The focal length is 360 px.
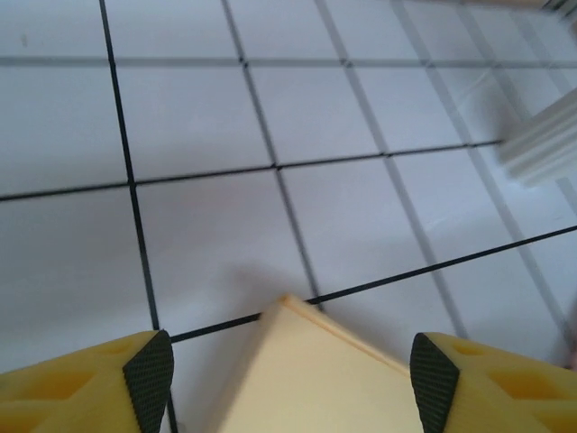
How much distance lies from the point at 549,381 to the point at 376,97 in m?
0.296

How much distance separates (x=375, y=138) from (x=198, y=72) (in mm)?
154

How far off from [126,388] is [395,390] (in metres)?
0.181

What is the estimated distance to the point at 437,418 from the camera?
0.079 metres

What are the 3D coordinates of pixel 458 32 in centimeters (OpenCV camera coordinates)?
(19.9, -21.5, 41.0)

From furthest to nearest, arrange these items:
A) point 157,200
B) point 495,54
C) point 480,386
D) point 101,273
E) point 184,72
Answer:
1. point 495,54
2. point 184,72
3. point 157,200
4. point 101,273
5. point 480,386

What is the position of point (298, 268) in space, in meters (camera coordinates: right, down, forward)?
(0.008, 0.033, 0.238)

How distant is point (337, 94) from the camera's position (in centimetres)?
31.2

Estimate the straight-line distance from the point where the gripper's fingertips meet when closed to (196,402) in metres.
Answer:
0.127

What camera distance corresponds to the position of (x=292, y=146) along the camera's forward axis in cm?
27.5

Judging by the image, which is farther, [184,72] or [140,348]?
[184,72]

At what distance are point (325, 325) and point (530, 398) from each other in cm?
13.8

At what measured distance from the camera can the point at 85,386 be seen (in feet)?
0.209

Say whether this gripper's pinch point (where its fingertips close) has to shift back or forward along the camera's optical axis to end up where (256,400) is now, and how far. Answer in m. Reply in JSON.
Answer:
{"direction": "forward", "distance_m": 0.092}

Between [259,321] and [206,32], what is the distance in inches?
9.28

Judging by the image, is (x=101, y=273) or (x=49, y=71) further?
(x=49, y=71)

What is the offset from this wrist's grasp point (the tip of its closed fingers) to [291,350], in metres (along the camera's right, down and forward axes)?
(0.001, 0.039, 0.105)

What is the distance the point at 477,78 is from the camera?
385 mm

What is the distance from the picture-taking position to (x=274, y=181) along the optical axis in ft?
0.848

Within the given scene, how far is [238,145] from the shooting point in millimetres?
261

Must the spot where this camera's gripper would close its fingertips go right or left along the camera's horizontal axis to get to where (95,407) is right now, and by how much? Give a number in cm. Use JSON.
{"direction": "left", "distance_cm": 3.4}

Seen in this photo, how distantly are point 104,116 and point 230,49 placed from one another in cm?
11.9

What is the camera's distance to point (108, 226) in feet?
0.696

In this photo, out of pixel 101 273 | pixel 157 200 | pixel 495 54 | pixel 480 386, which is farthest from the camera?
pixel 495 54

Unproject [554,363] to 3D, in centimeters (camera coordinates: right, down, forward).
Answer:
(20.4, 11.1, 26.9)

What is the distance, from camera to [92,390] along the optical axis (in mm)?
62

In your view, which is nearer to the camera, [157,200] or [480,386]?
[480,386]
